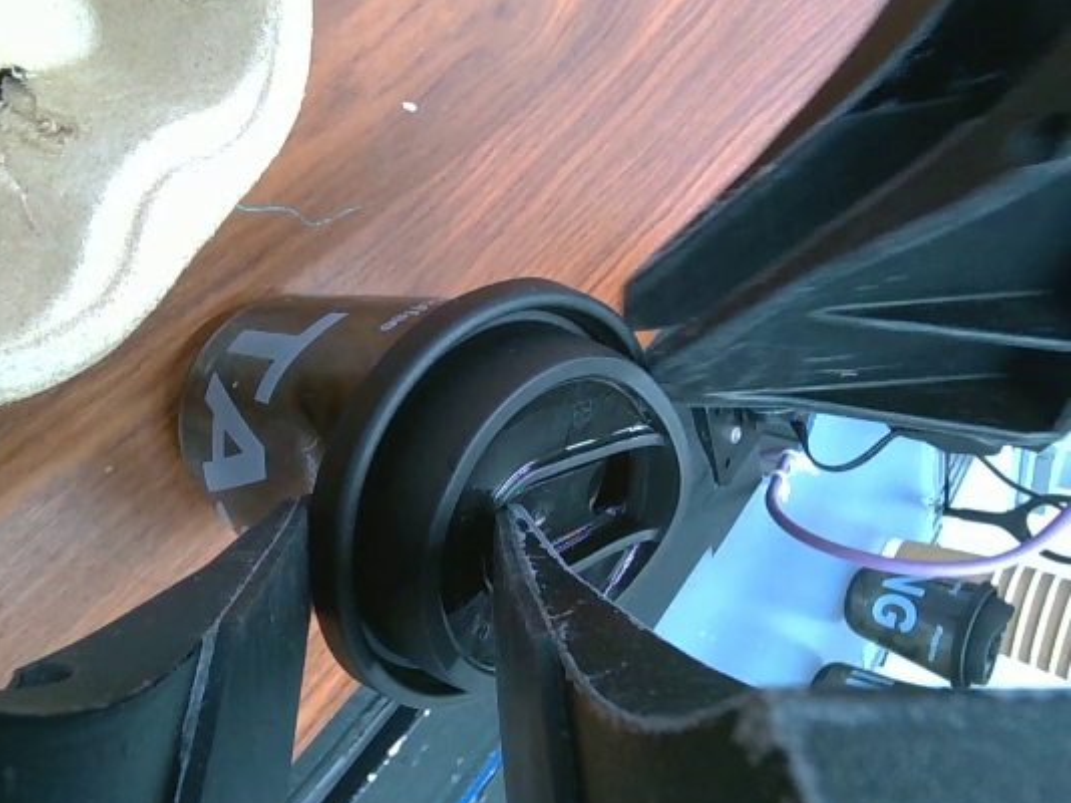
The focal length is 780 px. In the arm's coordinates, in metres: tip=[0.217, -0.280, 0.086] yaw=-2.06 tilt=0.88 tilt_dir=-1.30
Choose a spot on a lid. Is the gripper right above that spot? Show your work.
Lid: pixel (450, 402)
Going straight down, the gripper lands at: (399, 517)
Error right in the image ≈ 0.003 m
Error up in the image ≈ 0.024 m
Image right, in the arm's axes = (cos(yaw), sin(yaw)) = (cos(-2.06), sin(-2.06)) = (-0.470, -0.883)
Image up, in the arm's axes = (-sin(yaw), cos(yaw)) = (0.883, -0.470)
Move = error right · image right + error up · image up = 0.003 · (-0.470, -0.883) + 0.024 · (0.883, -0.470) = (0.020, -0.014) m
New position = tip + move = (0.217, -0.280) + (0.020, -0.014) = (0.237, -0.294) m
Distance to move = √(0.020² + (-0.014)²) = 0.024 m
Lined up (within 0.02 m)? 0.024 ≥ 0.02, so no
